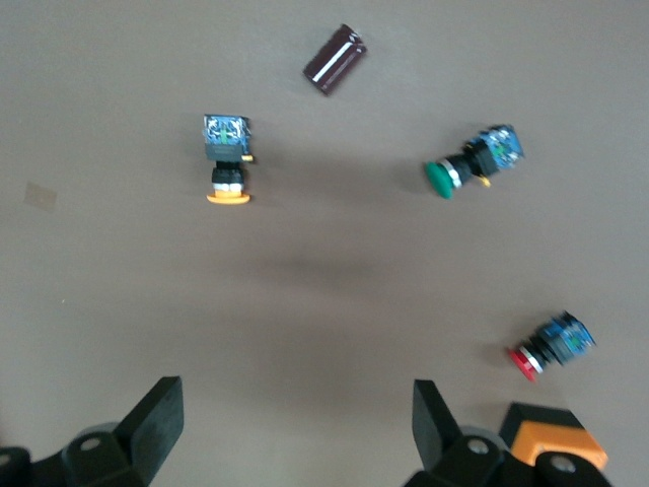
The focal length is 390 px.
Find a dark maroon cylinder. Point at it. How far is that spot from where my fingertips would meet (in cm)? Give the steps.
Where the fingertips would meet: pixel (301, 388), depth ≈ 16.4 cm
Dark maroon cylinder: pixel (343, 51), depth ≈ 32.2 cm
Ahead = object depth - fingertip depth = 32.2 - 16.4 = 15.8 cm
Right of the fingertips ≈ 2.4 cm
Down from the fingertips ≈ -21.9 cm
Distance = √(ahead² + right² + down²) = √(15.8² + 2.4² + (-21.9)²) = 27.1 cm
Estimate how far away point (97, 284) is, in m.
0.419
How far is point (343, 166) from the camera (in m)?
0.375
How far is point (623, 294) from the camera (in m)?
0.414
